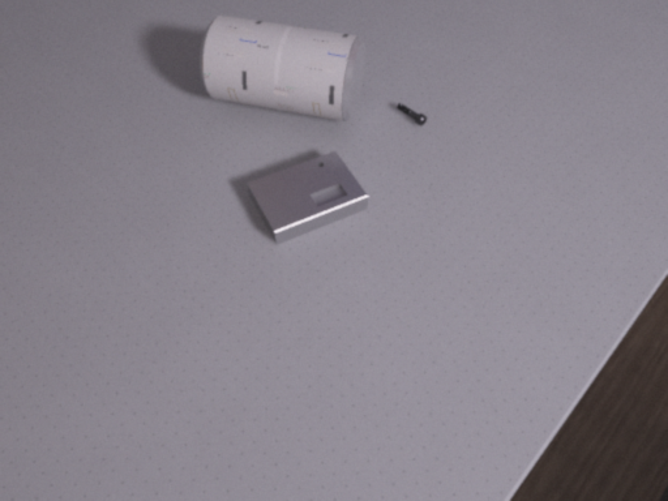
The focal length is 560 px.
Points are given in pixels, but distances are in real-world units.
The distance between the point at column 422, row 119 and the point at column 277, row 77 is 4.8 inches.
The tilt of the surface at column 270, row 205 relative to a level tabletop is 1°.
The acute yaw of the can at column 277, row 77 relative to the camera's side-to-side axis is 15°.
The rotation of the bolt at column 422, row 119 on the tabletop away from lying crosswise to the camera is 46°.
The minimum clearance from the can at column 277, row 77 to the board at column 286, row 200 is 1.3 inches.
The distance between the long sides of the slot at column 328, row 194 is 0.5 inches.
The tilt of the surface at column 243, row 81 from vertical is 11°.
